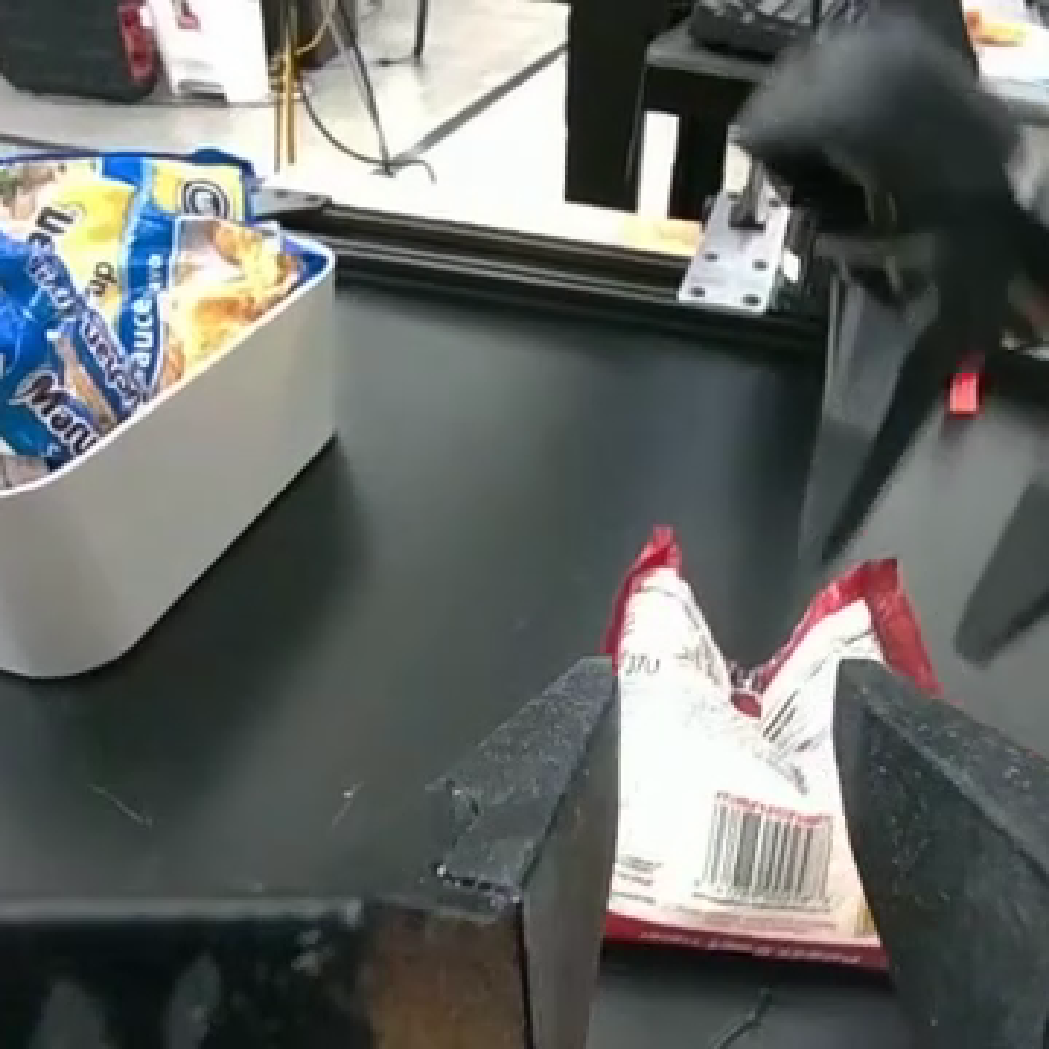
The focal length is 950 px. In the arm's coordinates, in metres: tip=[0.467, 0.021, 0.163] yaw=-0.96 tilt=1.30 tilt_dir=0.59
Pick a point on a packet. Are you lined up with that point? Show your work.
Packet: at (735, 863)
Where the gripper would land if lowered vertically: below the image
Error right in the image ≈ 0.023 m
Error up in the image ≈ 0.062 m
Image right, in the arm's axes = (cos(yaw), sin(yaw)) = (cos(-0.96), sin(-0.96)) = (0.574, -0.819)
Image up, in the arm's axes = (-sin(yaw), cos(yaw)) = (0.819, 0.574)
Move = error right × image right + error up × image up = 0.023 × (0.574, -0.819) + 0.062 × (0.819, 0.574) = (0.064, 0.017) m
New position = tip + move = (0.467, 0.021) + (0.064, 0.017) = (0.531, 0.038) m
Distance to move = √(0.064² + 0.017²) = 0.066 m
Lined up (within 0.02 m)? 0.066 ≥ 0.02, so no
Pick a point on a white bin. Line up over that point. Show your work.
White bin: at (56, 563)
Where the gripper would land if lowered vertically: below the image
Error right in the image ≈ -0.176 m
Error up in the image ≈ 0.143 m
Image right, in the arm's axes = (cos(yaw), sin(yaw)) = (cos(-0.96), sin(-0.96)) = (0.574, -0.819)
Image up, in the arm's axes = (-sin(yaw), cos(yaw)) = (0.819, 0.574)
Move = error right × image right + error up × image up = -0.176 × (0.574, -0.819) + 0.143 × (0.819, 0.574) = (0.016, 0.226) m
New position = tip + move = (0.467, 0.021) + (0.016, 0.226) = (0.483, 0.247) m
Distance to move = √(0.016² + 0.226²) = 0.227 m
Lined up before moving (within 0.02 m)? 0.227 ≥ 0.02, so no
